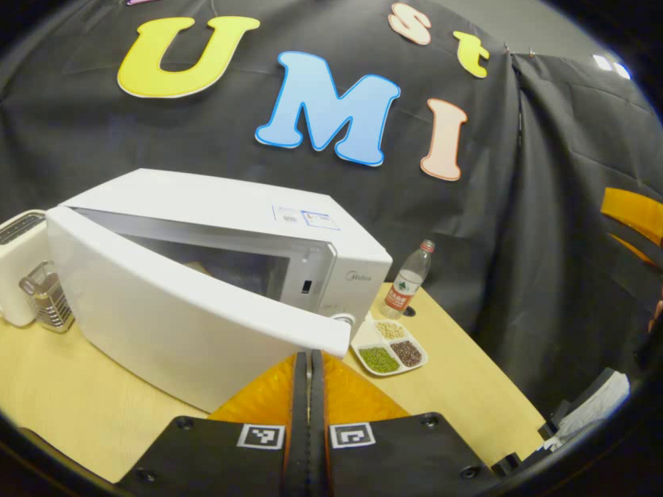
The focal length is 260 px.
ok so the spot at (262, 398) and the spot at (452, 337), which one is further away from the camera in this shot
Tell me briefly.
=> The spot at (452, 337) is the more distant one.
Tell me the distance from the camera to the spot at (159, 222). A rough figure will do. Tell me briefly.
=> Around 231 millimeters.
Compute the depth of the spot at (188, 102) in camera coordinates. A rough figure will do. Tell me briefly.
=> Its depth is about 430 millimeters.
